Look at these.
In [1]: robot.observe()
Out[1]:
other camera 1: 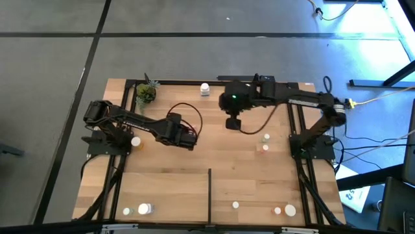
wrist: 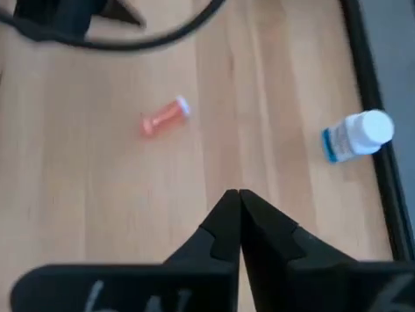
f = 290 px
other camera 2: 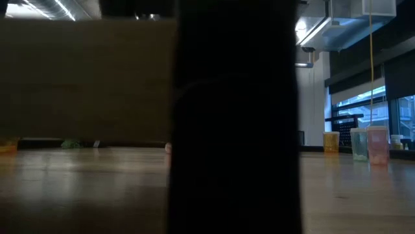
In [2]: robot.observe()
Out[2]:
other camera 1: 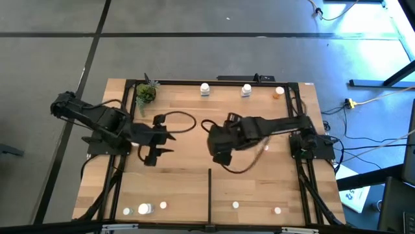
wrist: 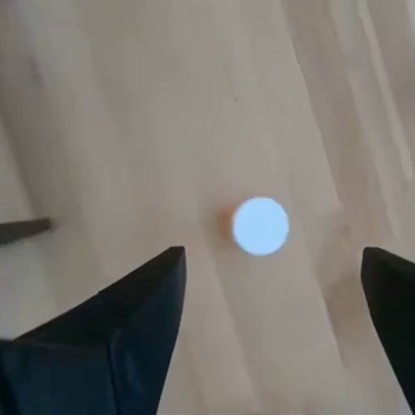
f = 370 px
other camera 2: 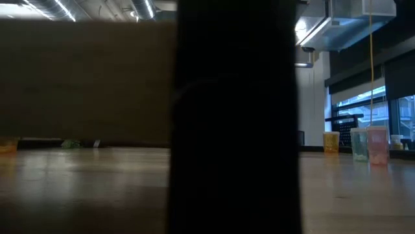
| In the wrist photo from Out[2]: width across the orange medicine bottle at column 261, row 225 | 4.5 cm |
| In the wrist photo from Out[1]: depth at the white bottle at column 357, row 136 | 32.6 cm |
